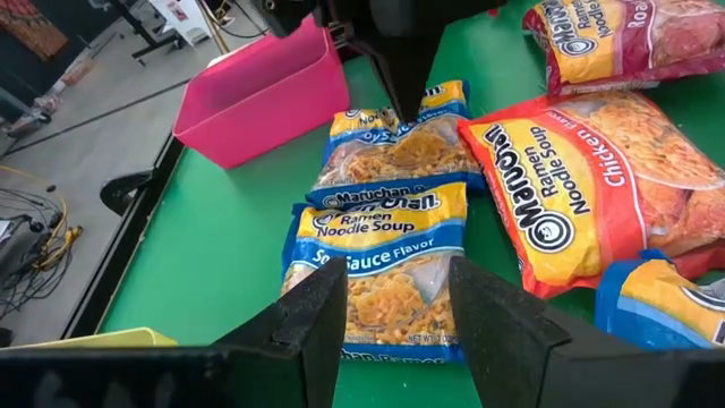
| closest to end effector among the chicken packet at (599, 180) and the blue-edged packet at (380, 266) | The blue-edged packet. |
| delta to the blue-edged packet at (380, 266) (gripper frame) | Left by 0.002 m; down by 0.054 m; forward by 0.101 m. |
